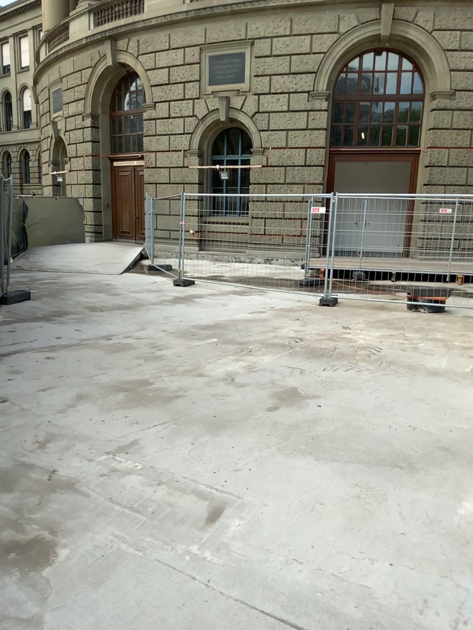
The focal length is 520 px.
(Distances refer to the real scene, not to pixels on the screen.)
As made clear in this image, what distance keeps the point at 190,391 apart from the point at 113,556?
2194 millimetres

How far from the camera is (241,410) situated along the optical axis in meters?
3.95

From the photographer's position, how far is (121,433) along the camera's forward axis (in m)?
3.45

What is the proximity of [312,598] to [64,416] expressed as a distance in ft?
7.63

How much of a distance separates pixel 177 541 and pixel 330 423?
1.76m

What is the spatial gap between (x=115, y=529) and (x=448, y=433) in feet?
7.99

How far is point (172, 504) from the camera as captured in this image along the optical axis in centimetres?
260

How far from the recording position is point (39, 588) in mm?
2002

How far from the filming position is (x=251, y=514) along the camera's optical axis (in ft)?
8.33

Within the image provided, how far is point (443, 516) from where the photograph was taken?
8.57ft

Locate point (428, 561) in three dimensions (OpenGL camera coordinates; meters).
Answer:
(0.83, -1.07, -2.26)

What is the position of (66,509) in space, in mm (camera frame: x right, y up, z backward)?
(-826, -949, -2525)

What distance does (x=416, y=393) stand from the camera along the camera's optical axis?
4504 mm

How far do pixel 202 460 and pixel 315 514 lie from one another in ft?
2.63

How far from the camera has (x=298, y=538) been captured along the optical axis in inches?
93.0

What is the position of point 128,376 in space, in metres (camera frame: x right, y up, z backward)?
(-0.98, -0.57, -4.67)

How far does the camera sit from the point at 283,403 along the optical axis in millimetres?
4145
